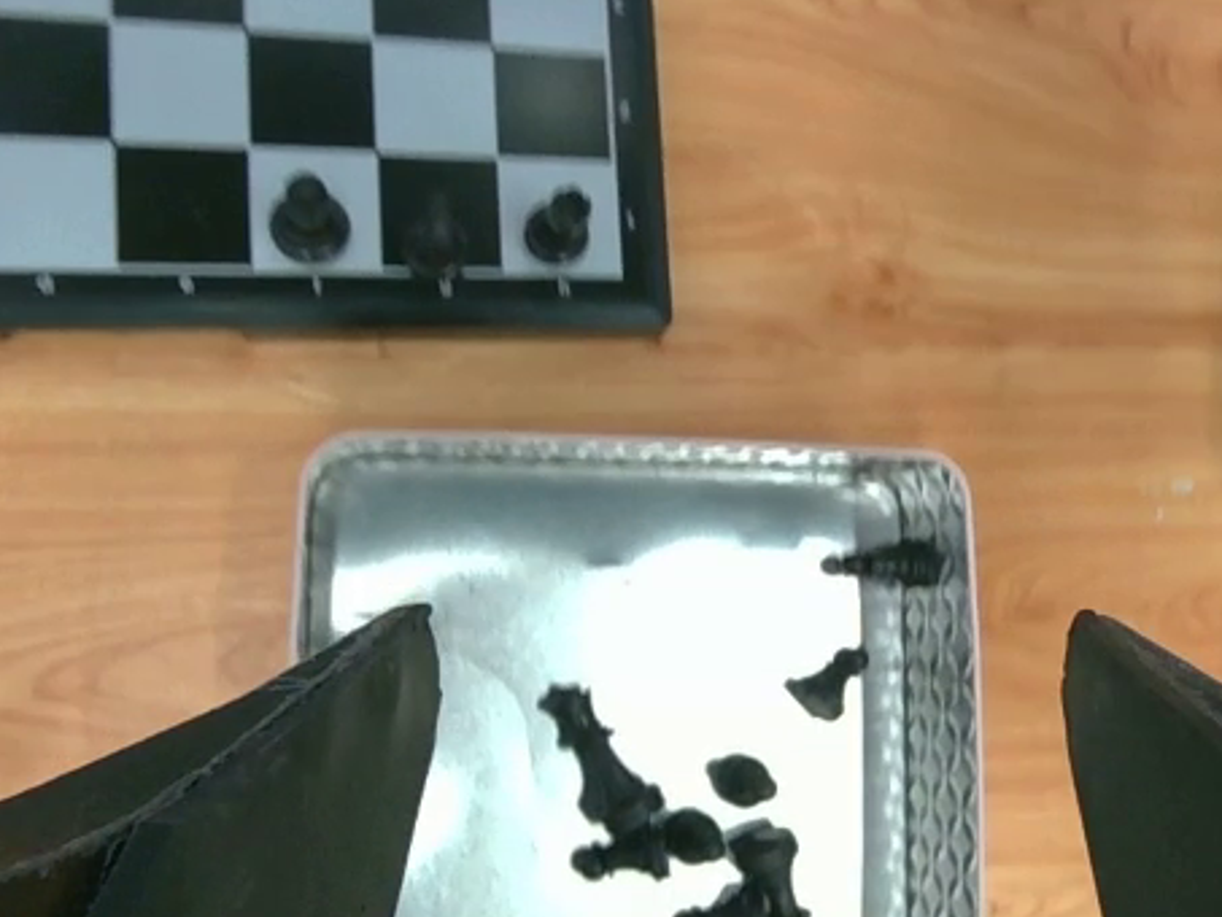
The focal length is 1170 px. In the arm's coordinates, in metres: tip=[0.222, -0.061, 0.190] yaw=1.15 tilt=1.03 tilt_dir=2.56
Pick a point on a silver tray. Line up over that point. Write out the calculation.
Silver tray: at (608, 559)
Going straight down, the gripper lands at: (567, 624)
Offset right in the image ≈ 0.010 m
Offset up in the image ≈ 0.019 m
Image right, in the arm's axes = (cos(yaw), sin(yaw)) = (cos(1.15), sin(1.15)) = (0.408, 0.913)
Image up, in the arm's axes = (-sin(yaw), cos(yaw)) = (-0.913, 0.408)
Move = offset right × image right + offset up × image up = 0.010 × (0.408, 0.913) + 0.019 × (-0.913, 0.408) = (-0.013, 0.017) m
Goal = tip + move = (0.222, -0.061) + (-0.013, 0.017) = (0.209, -0.044) m
Distance to move = √((-0.013)² + 0.017²) = 0.021 m
Lined up before the move (within 0.02 m)? 0.021 ≥ 0.02, so no
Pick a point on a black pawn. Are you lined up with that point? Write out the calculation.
Black pawn: at (306, 217)
Going straight down, the gripper lands at: (567, 624)
Offset right in the image ≈ -0.073 m
Offset up in the image ≈ 0.102 m
Image right, in the arm's axes = (cos(yaw), sin(yaw)) = (cos(1.15), sin(1.15)) = (0.408, 0.913)
Image up, in the arm's axes = (-sin(yaw), cos(yaw)) = (-0.913, 0.408)
Move = offset right × image right + offset up × image up = -0.073 × (0.408, 0.913) + 0.102 × (-0.913, 0.408) = (-0.123, -0.025) m
Goal = tip + move = (0.222, -0.061) + (-0.123, -0.025) = (0.099, -0.086) m
Distance to move = √((-0.123)² + (-0.025)²) = 0.126 m
Lined up (within 0.02 m)? 0.126 ≥ 0.02, so no
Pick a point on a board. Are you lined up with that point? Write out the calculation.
Board: at (122, 22)
Going straight down, the gripper lands at: (567, 624)
Offset right in the image ≈ -0.120 m
Offset up in the image ≈ 0.149 m
Image right, in the arm's axes = (cos(yaw), sin(yaw)) = (cos(1.15), sin(1.15)) = (0.408, 0.913)
Image up, in the arm's axes = (-sin(yaw), cos(yaw)) = (-0.913, 0.408)
Move = offset right × image right + offset up × image up = -0.120 × (0.408, 0.913) + 0.149 × (-0.913, 0.408) = (-0.185, -0.049) m
Goal = tip + move = (0.222, -0.061) + (-0.185, -0.049) = (0.037, -0.110) m
Distance to move = √((-0.185)² + (-0.049)²) = 0.191 m
Lined up (within 0.02 m)? 0.191 ≥ 0.02, so no
